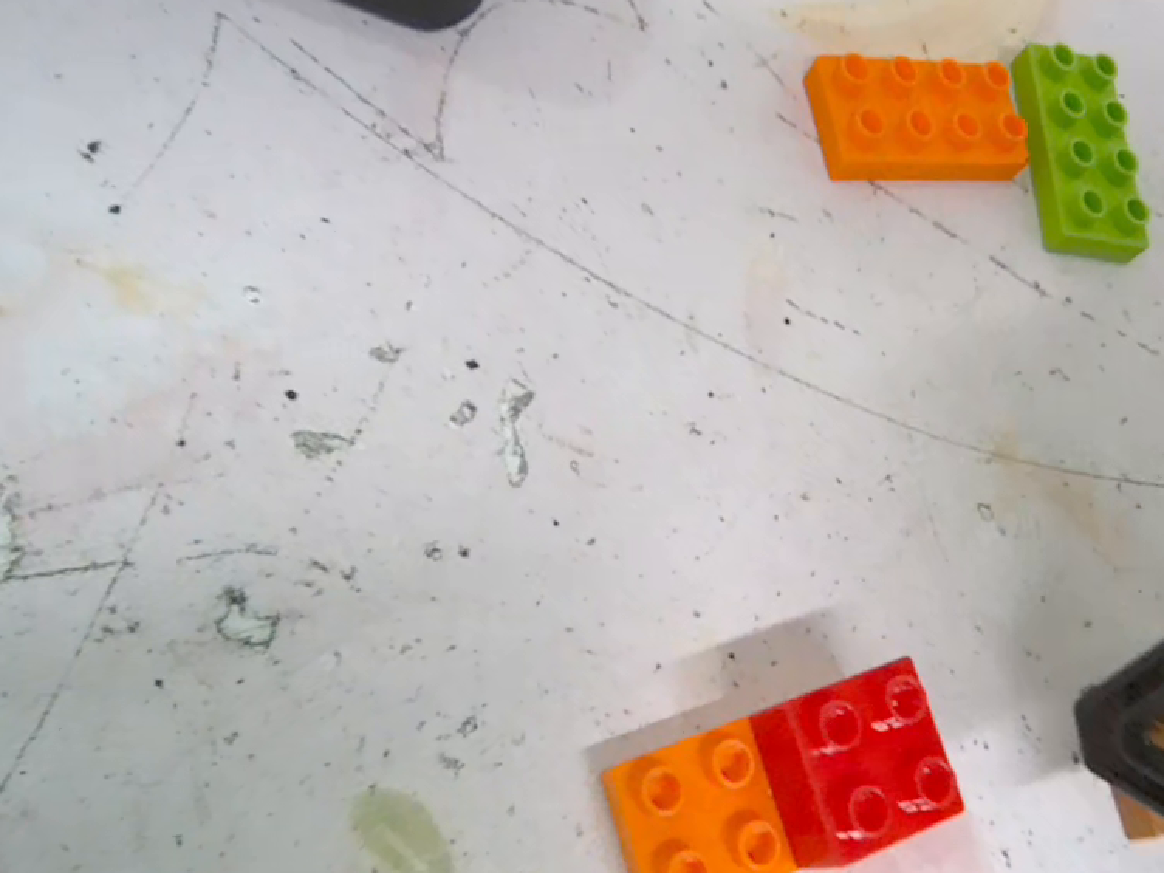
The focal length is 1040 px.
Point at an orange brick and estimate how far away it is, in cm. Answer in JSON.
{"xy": [695, 814], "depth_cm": 21.2}
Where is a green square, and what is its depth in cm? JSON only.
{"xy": [1087, 195], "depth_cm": 30.6}
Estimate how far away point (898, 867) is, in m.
0.24
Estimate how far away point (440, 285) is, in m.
0.24
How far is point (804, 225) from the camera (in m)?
0.28
